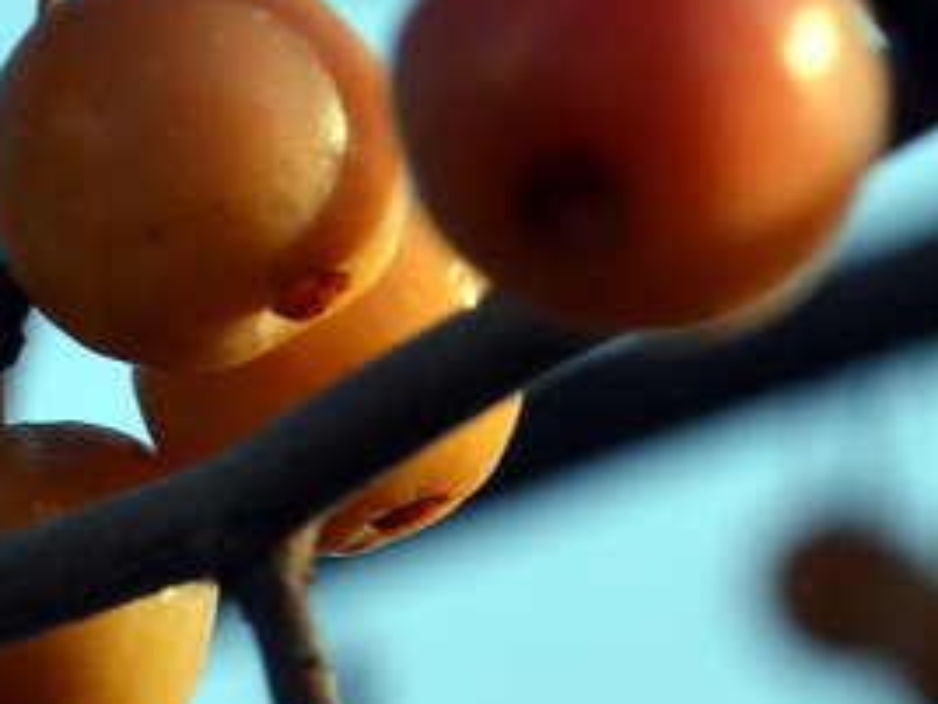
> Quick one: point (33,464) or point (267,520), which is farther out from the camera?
Point (33,464)
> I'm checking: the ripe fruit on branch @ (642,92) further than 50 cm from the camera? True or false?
False
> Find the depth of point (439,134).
21.8 cm
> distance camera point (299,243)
26.1 cm
